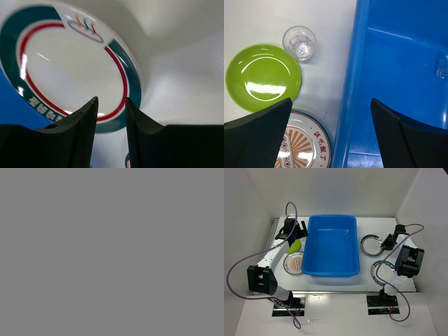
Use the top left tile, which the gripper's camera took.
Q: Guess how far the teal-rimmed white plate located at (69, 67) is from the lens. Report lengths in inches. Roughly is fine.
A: 8 in.
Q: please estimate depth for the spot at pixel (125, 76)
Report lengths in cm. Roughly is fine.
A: 18 cm.
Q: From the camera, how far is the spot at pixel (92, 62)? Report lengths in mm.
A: 183 mm.
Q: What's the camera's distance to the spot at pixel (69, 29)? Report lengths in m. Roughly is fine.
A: 0.16 m.
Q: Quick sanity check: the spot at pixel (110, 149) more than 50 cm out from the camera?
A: No.
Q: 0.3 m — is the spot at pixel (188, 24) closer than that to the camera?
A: Yes.
